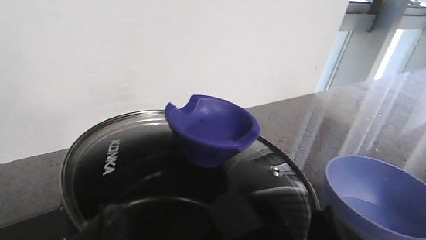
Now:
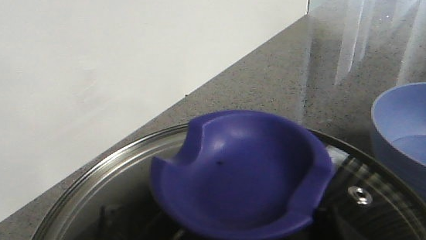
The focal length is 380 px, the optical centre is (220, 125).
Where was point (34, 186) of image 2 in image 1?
[62, 141]
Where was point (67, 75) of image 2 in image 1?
[117, 69]
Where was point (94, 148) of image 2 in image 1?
hidden
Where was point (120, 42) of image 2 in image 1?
[161, 60]
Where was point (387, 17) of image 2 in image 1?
[379, 116]
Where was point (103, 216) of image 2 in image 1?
on the gripper
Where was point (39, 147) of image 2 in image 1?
[77, 113]
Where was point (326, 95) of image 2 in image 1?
[305, 154]
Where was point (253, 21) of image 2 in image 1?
[267, 82]
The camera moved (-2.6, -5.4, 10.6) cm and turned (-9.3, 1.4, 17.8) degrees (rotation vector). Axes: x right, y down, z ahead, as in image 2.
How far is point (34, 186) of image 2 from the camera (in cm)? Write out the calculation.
Match in image 1: (62, 141)
Lens distortion: small
With the camera's turn undone = (62, 141) rotated by (9.3, -1.4, -17.8) degrees = (55, 129)
Parallax in y = 129 − 186 = -57 px
Pixels from centre = 129 − 125 = 4 px
Depth = (focal length × move down − pixels from centre × move ahead) ÷ parallax = (380 × (-5.4) − 4 × 10.6) ÷ (-57) = (-2052 − 42.4) ÷ (-57) = -2094.4 ÷ (-57) = 36.7 cm
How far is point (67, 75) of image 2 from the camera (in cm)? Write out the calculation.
Match in image 1: (117, 69)
Lens distortion: small
With the camera's turn undone = (117, 69) rotated by (9.3, -1.4, -17.8) degrees = (81, 42)
Parallax in y = 42 − 75 = -33 px
Pixels from centre = 42 − 125 = -83 px
Depth = (focal length × move down − pixels from centre × move ahead) ÷ parallax = (380 × (-5.4) − (-83) × 10.6) ÷ (-33) = (-2052 − (-879.8)) ÷ (-33) = -1172.2 ÷ (-33) = 35.5 cm
